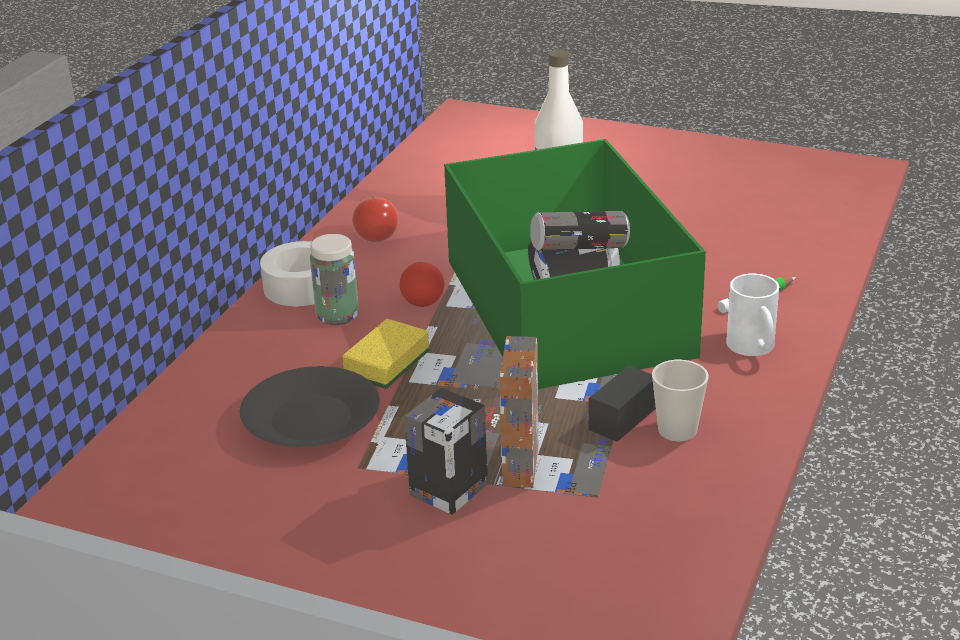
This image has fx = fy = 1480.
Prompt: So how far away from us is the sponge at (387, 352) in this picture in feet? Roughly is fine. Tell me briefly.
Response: Relative to the camera, the sponge at (387, 352) sits at a depth of 7 ft.

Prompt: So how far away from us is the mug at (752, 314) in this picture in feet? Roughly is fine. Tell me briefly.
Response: Relative to the camera, the mug at (752, 314) sits at a depth of 7 ft.

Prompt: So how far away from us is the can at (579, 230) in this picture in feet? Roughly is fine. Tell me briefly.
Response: Relative to the camera, the can at (579, 230) sits at a depth of 7 ft.

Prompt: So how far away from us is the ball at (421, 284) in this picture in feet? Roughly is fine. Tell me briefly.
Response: Relative to the camera, the ball at (421, 284) sits at a depth of 7 ft.

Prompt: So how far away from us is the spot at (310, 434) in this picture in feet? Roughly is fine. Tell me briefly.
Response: Relative to the camera, the spot at (310, 434) sits at a depth of 6 ft.

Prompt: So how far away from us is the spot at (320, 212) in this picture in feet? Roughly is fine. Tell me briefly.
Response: Relative to the camera, the spot at (320, 212) sits at a depth of 8 ft.

